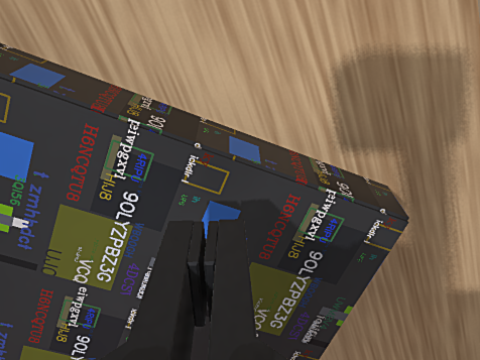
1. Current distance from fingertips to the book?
Around 3.4cm, I'd say.
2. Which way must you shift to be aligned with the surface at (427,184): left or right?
The answer is right.
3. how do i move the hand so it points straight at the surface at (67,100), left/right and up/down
Roughly 3.5cm to the left and 2.9cm up.
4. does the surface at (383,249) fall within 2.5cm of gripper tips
no
